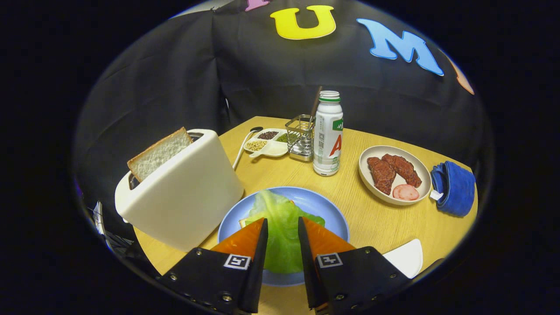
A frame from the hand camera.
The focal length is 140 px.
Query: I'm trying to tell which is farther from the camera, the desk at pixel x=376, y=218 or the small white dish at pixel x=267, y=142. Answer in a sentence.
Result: Of the desk at pixel x=376, y=218 and the small white dish at pixel x=267, y=142, the one sitting further away is the small white dish.
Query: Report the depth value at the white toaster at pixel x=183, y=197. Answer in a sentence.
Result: Seen from the camera, the white toaster at pixel x=183, y=197 lies at a depth of 0.159 m.
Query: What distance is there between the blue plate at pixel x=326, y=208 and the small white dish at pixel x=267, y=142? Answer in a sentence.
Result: Taking depth into account, the blue plate at pixel x=326, y=208 and the small white dish at pixel x=267, y=142 are 0.302 m apart.
